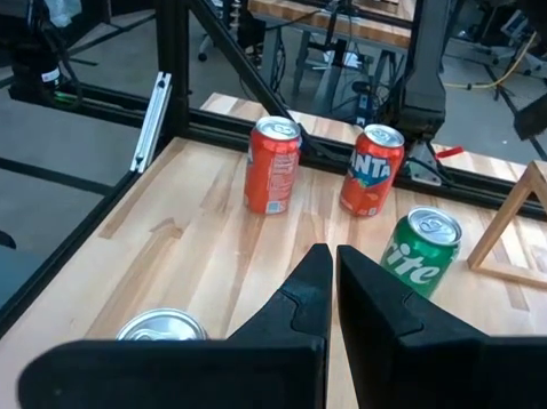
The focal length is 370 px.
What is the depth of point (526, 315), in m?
0.45
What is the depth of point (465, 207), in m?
0.61
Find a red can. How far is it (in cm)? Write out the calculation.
Location: (378, 155)
Edge pixels: (358, 215), (387, 126)
Size in the image = √((387 - 358)² + (215 - 126)²) = 94 px
Real size ≈ 12.9 cm
Depth = focal length · real size / size in the image = 370 · 12.9 / 94 = 50.8 cm
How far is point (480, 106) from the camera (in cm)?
327.9
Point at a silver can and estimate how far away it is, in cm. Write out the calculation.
Location: (164, 323)
Edge pixels: (126, 324), (199, 324)
Size in the image = 199 - 126 = 73 px
Real size ≈ 4.4 cm
Depth = focal length · real size / size in the image = 370 · 4.4 / 73 = 22.3 cm
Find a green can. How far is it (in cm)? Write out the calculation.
Location: (423, 247)
Edge pixels: (395, 228), (449, 264)
Size in the image = √((449 - 395)² + (264 - 228)²) = 65 px
Real size ≈ 6.0 cm
Depth = focal length · real size / size in the image = 370 · 6.0 / 65 = 34.2 cm
